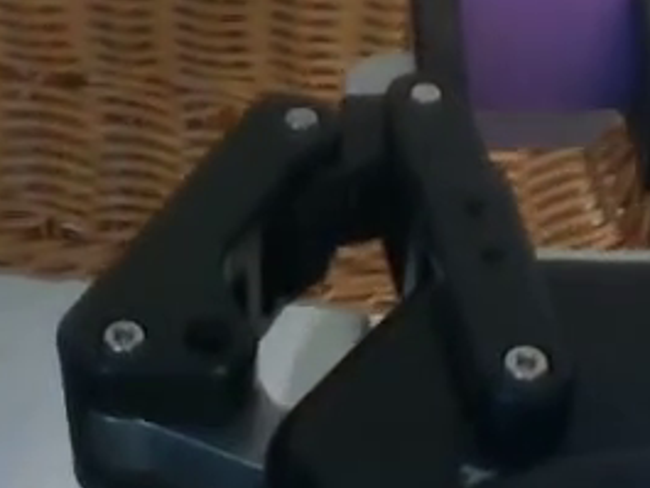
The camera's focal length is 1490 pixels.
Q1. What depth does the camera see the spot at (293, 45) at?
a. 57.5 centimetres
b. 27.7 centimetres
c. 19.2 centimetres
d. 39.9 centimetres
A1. d. 39.9 centimetres

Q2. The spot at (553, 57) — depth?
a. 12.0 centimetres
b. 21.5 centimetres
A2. b. 21.5 centimetres

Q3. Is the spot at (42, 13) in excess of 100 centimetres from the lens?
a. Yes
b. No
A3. b. No

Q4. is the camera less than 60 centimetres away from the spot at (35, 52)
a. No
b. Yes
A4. b. Yes

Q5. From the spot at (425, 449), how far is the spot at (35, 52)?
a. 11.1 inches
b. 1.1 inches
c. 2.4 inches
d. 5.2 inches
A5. a. 11.1 inches

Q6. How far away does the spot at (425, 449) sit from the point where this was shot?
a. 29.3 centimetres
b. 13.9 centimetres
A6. b. 13.9 centimetres

